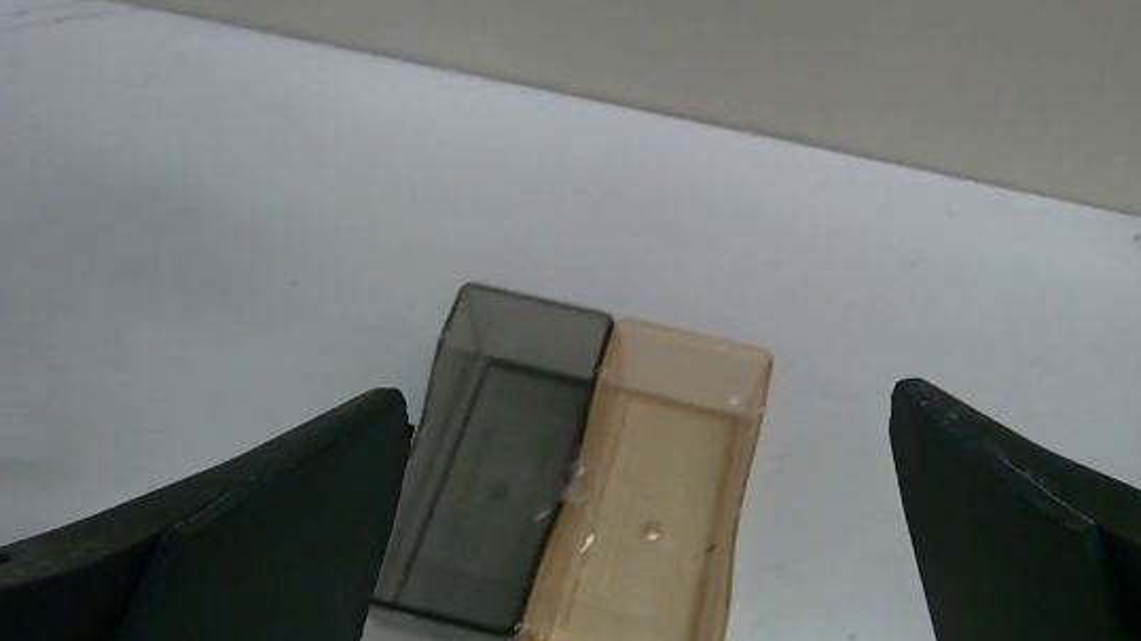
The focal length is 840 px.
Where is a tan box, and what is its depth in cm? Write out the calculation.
Location: (653, 510)
Endpoints: (571, 484), (738, 525)
Size in pixels = √((738 − 571)² + (525 − 484)²) = 172 px
Physical size ≈ 8.8 cm
Depth = focal length × physical size ÷ size in pixels = 840 × 8.8 ÷ 172 = 43.0 cm
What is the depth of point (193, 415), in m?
0.44
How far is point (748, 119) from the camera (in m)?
0.58
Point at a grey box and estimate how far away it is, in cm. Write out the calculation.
Location: (494, 458)
Endpoints: (451, 623), (534, 297)
Size in pixels = √((534 − 451)² + (623 − 297)²) = 336 px
Physical size ≈ 15.9 cm
Depth = focal length × physical size ÷ size in pixels = 840 × 15.9 ÷ 336 = 39.8 cm
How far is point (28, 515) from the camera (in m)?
0.40
